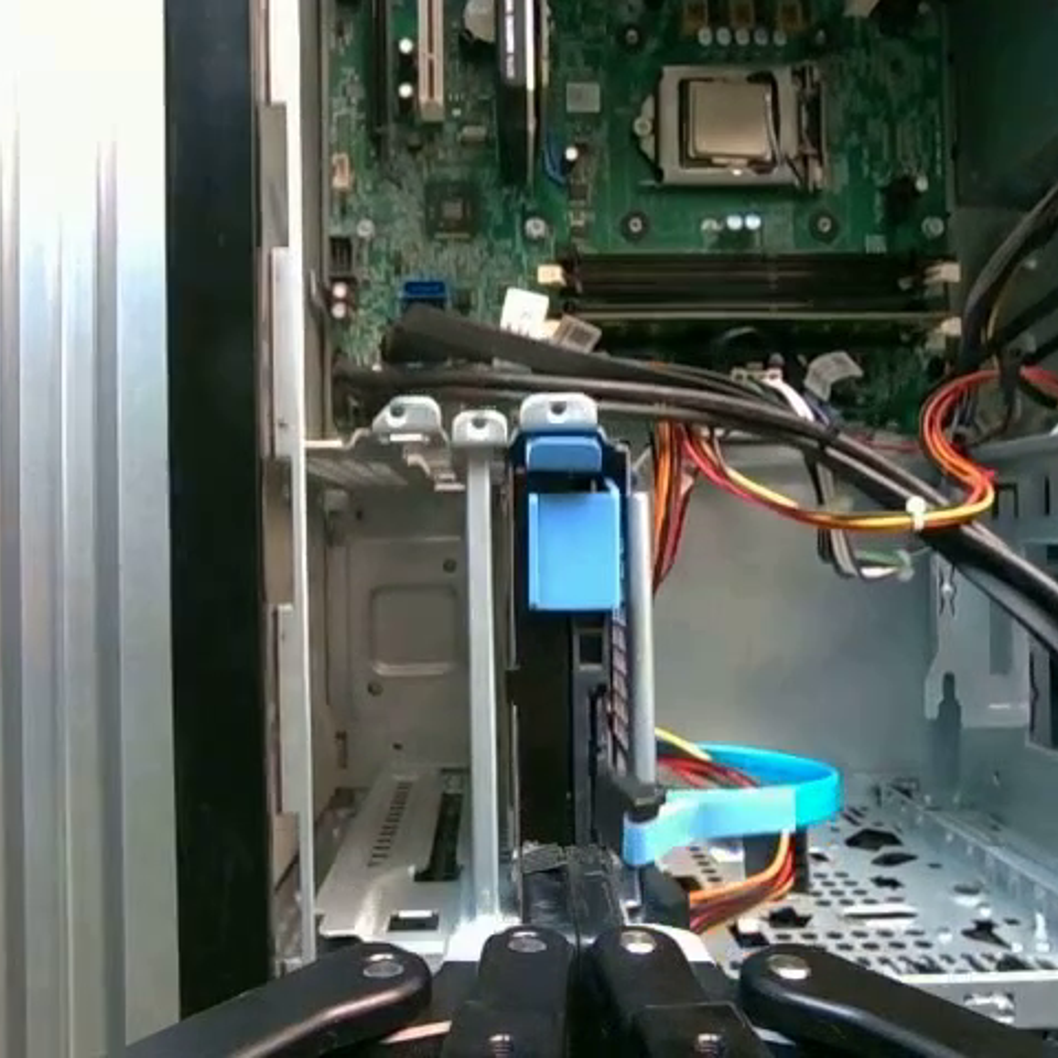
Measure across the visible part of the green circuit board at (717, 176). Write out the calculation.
Actual size ≈ 24.3 cm
Edges: (330, 180), (947, 174)
Apparent size = √((947 − 330)² + (180 − 174)²) = 617 px
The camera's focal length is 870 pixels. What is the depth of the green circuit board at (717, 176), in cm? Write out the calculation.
Distance from the camera = focal length × actual size ÷ apparent size = 870 × 24.3 ÷ 617 = 34.3 cm
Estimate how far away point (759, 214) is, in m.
0.34
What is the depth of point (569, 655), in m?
0.20
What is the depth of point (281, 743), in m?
0.18
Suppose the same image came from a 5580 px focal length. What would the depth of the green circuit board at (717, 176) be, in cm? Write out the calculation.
Distance from the camera = focal length × actual size ÷ apparent size = 5580 × 24.3 ÷ 617 = 219.8 cm
